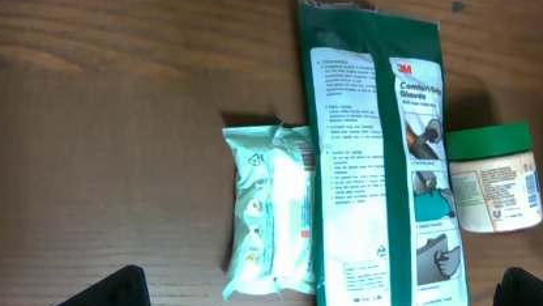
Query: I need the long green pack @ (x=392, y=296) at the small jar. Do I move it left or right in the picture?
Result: right
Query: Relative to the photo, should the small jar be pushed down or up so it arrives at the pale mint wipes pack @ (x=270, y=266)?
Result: down
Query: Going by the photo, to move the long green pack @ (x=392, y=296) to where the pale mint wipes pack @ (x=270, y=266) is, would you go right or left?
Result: left
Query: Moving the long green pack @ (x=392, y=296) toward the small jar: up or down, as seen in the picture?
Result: up
